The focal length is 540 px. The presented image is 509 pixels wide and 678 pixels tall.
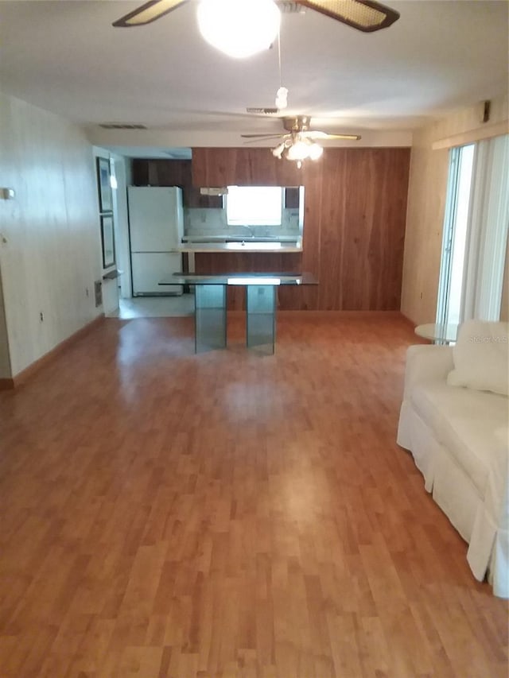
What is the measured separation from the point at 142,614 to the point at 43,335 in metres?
3.57

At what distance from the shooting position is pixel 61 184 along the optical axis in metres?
5.55

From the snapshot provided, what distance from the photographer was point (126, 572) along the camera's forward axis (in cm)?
226

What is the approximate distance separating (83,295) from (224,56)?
388cm

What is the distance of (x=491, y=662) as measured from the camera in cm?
182

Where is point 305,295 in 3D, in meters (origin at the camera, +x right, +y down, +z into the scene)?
(0.69, -0.59, 7.16)

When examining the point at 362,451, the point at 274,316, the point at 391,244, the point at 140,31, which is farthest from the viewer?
the point at 391,244

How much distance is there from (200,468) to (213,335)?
2.55 meters

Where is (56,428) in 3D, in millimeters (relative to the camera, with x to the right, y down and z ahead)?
(-1376, 618, 3713)

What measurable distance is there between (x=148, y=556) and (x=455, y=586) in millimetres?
1299

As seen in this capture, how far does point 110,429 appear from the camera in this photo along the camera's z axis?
3.68 m

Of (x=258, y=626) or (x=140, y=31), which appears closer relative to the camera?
(x=258, y=626)

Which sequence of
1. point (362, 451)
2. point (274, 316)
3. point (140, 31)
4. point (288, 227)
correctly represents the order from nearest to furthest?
point (140, 31) < point (362, 451) < point (274, 316) < point (288, 227)

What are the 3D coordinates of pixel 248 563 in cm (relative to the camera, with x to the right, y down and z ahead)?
(-3, 97, 232)

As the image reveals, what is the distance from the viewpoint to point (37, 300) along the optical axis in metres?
4.91

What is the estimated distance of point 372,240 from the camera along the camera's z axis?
695 cm

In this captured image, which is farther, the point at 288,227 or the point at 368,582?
the point at 288,227

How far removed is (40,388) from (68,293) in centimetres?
155

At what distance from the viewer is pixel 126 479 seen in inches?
119

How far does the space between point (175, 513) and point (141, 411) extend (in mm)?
1414

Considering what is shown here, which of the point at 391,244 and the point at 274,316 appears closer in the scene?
the point at 274,316

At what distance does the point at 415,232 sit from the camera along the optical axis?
651 centimetres

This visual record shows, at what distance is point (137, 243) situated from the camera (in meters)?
8.58
